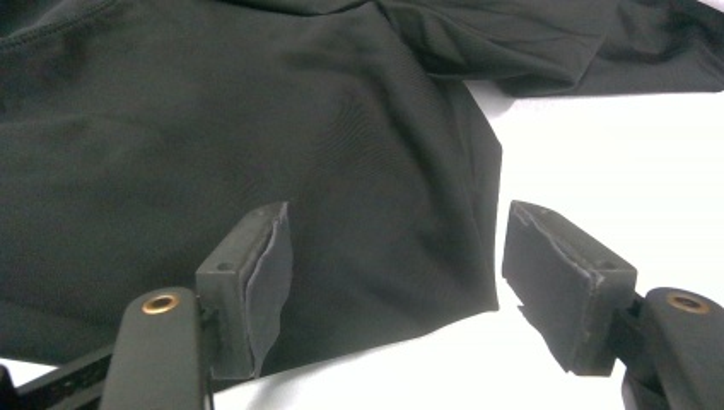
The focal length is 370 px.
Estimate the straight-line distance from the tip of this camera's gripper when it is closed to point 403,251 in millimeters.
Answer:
35

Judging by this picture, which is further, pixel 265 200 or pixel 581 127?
pixel 581 127

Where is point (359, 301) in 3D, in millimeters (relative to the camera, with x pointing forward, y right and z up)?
(134, -1, -35)

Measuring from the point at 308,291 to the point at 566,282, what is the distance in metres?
0.084

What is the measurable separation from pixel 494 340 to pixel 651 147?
0.152m

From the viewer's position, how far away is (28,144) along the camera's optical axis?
14.3 centimetres

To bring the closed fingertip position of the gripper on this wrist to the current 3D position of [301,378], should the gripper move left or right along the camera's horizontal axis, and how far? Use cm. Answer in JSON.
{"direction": "left", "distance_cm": 2.9}

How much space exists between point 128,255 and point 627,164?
23.3 centimetres

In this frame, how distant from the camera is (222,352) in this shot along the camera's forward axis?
2.55 inches

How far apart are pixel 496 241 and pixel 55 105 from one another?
0.633 feet

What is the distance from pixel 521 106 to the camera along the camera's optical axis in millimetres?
201

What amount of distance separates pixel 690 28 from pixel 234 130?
280 millimetres

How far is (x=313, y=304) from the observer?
13.0cm

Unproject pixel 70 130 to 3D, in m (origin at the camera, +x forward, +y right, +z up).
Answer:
(0.149, -0.118, 0.030)

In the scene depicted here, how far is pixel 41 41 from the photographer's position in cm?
15.7

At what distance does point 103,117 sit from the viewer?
0.155 metres

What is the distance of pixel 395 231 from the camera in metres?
0.149

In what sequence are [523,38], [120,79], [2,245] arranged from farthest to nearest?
[523,38]
[120,79]
[2,245]

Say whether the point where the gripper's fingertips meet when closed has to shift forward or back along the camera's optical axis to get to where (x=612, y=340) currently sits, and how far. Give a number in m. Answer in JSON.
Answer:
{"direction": "back", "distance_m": 0.046}

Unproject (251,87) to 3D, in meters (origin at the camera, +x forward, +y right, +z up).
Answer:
(0.171, -0.051, 0.054)

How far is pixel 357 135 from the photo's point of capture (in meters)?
0.167

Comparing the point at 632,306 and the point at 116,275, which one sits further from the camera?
the point at 116,275

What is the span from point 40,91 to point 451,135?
0.180 meters

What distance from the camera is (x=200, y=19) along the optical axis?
0.183 m

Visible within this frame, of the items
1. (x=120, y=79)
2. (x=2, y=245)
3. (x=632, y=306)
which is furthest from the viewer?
(x=120, y=79)

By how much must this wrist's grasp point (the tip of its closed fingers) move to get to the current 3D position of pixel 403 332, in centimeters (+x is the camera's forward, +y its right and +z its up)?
(1.8, 0.5, -3.8)

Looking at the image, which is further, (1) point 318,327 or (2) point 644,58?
(2) point 644,58
